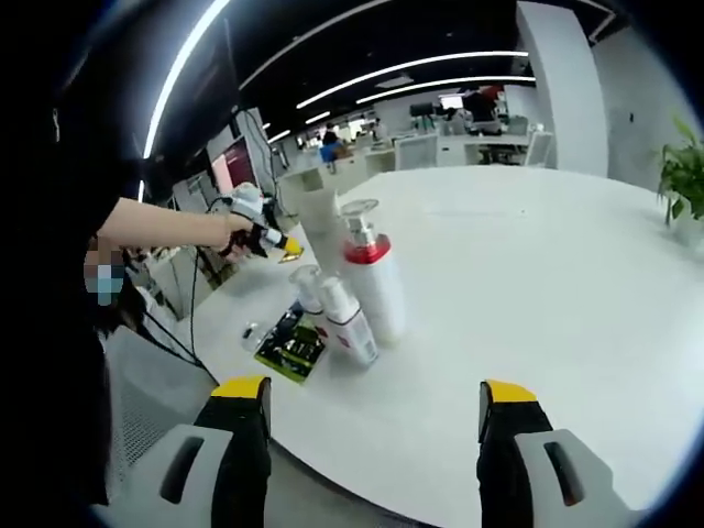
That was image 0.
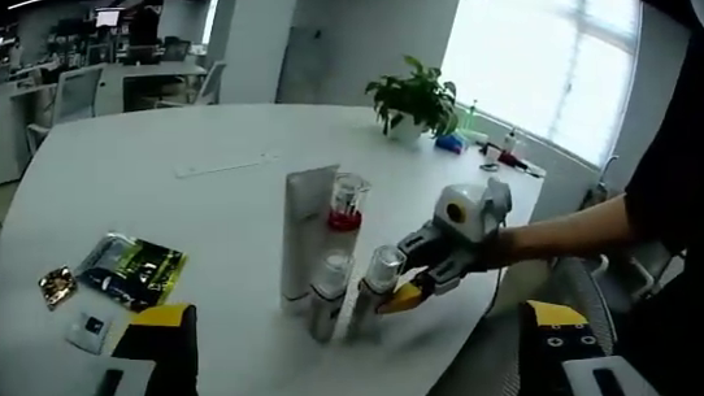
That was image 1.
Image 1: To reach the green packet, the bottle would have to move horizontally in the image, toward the left.
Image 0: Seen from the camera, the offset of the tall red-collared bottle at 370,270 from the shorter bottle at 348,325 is 2.0cm right, 5.1cm up and 0.2cm back.
